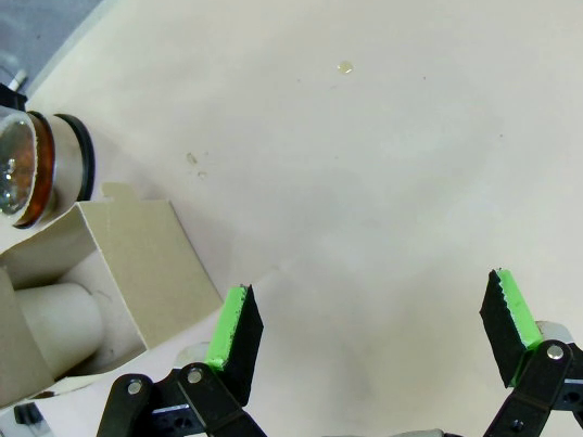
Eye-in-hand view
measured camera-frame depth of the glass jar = 21 centimeters
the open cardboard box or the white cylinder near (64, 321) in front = The open cardboard box
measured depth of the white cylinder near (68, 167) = 24 centimeters
